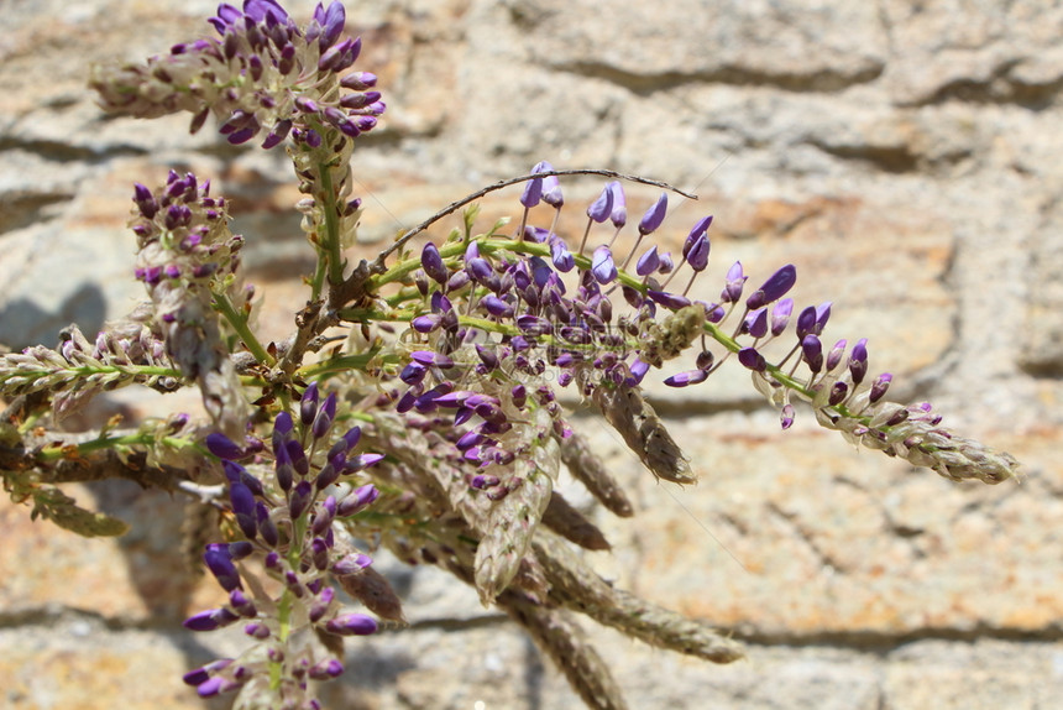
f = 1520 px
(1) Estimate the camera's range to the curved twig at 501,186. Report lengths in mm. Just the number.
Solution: 402
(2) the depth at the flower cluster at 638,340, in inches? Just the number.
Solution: 14.8
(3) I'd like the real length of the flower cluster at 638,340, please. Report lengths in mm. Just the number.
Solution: 167
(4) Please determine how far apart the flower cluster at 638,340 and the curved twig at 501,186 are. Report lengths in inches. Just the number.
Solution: 2.4
